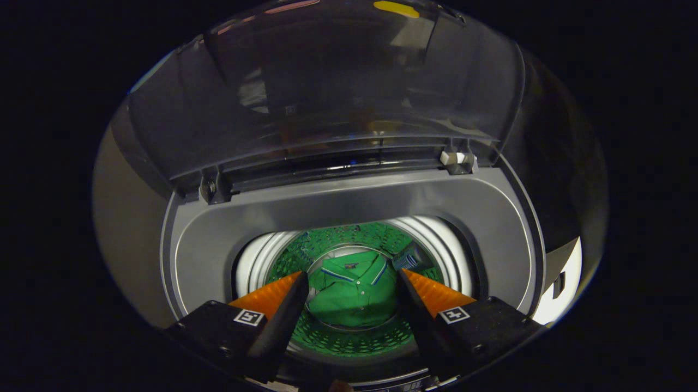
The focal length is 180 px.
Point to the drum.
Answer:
[349, 340]

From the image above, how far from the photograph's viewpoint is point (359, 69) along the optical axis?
0.285 feet

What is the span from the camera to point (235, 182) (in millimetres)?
142

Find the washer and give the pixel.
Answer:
(218, 256)

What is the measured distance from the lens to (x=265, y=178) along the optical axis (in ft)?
0.469
